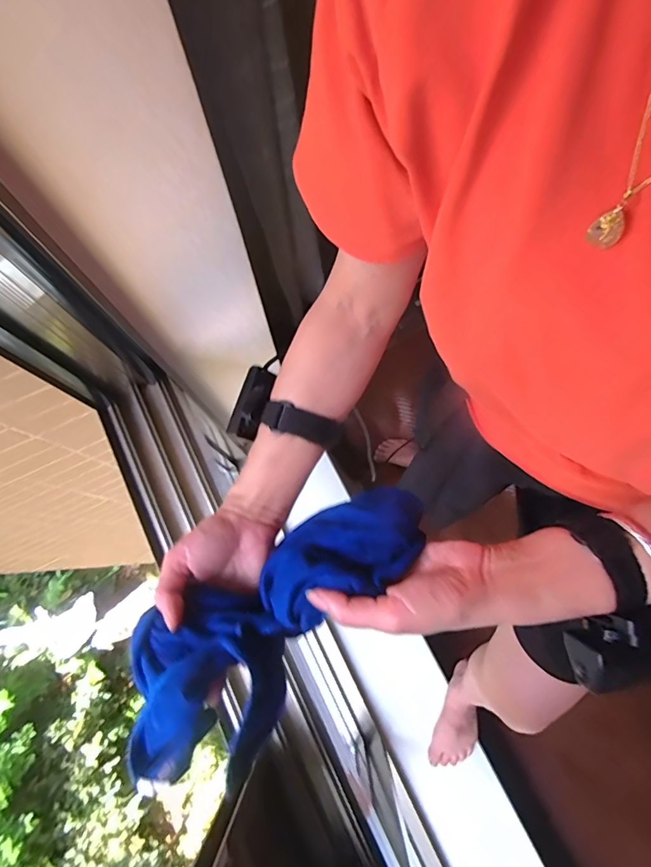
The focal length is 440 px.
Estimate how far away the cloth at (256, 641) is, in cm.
31.1
